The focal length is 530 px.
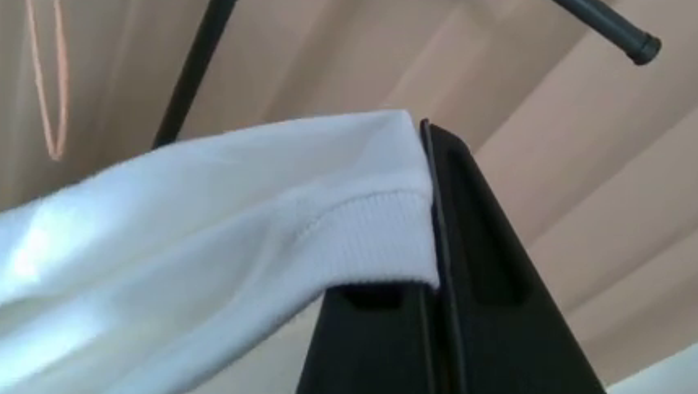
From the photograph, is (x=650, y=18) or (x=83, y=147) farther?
(x=83, y=147)

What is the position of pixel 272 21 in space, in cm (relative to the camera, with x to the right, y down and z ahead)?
(-9.4, -21.7, 65.2)

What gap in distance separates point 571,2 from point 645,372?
90.5 cm

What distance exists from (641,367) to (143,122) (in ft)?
3.42

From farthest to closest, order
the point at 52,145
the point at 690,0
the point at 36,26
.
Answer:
1. the point at 52,145
2. the point at 36,26
3. the point at 690,0

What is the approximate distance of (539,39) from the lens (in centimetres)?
60.6

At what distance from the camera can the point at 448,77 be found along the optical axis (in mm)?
667

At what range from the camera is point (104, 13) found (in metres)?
0.70

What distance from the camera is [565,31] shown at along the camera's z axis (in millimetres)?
591

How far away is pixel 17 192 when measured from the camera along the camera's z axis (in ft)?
3.03

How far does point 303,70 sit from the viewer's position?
0.71 m

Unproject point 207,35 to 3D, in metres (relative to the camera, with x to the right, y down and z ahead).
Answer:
(-0.112, -0.130, 0.422)

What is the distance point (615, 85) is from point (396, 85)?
0.27 meters

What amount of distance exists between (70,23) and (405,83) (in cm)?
45.0

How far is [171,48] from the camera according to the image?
0.71 m

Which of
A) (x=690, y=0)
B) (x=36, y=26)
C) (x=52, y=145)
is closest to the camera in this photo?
(x=690, y=0)

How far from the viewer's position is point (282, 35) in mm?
665

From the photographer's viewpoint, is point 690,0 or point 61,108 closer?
point 690,0

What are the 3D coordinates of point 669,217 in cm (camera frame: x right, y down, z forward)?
(48.7, 3.2, 77.6)

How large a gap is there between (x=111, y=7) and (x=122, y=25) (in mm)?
32

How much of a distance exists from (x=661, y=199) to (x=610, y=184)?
8.4 centimetres

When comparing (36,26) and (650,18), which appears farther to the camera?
(36,26)

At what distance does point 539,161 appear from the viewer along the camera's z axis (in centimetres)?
73.2
